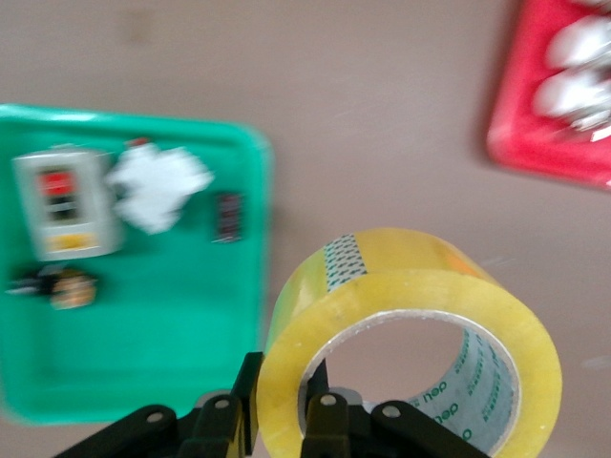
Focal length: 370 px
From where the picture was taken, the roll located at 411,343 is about 475 millimeters away.
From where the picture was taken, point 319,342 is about 126 millimeters away.
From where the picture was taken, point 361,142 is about 399 millimeters away.
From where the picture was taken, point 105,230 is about 341 millimeters away.
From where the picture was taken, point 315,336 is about 126 millimeters away.
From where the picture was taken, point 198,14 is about 347 millimeters away.
